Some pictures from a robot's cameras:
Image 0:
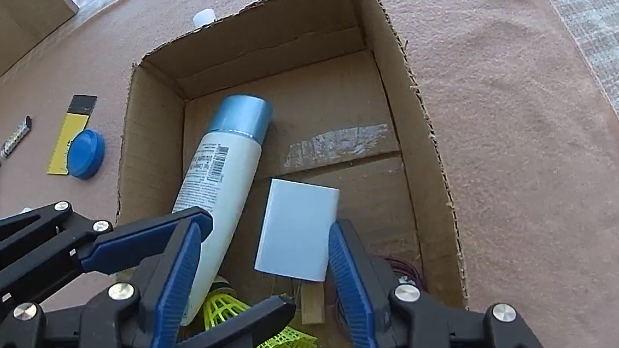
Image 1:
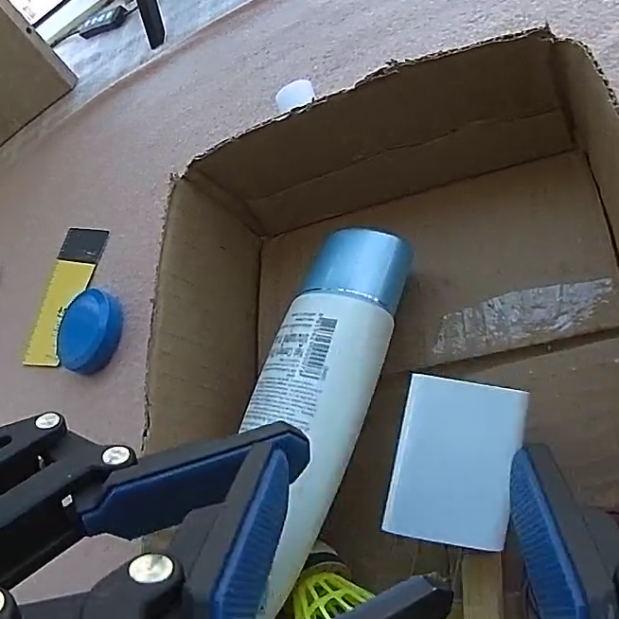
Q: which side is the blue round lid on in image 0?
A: left
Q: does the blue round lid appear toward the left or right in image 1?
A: left
